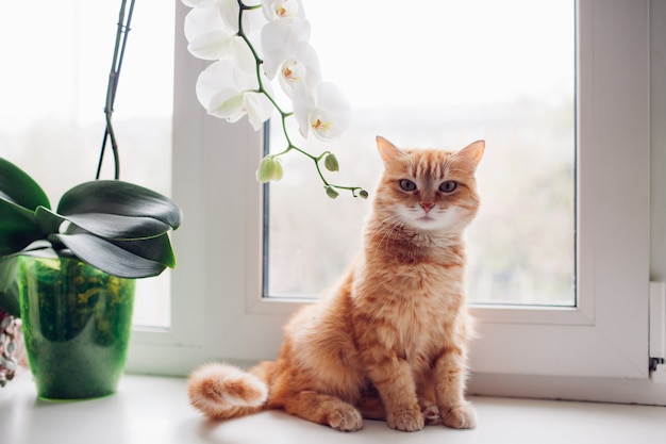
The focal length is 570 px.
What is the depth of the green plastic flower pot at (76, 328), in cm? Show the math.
Edges: (76, 260), (76, 400)
True size ≈ 24.9 cm
Size in pixels = 400 - 260 = 140 px
Distance = focal length * true size / size in pixels = 570 * 24.9 / 140 = 101.4 cm
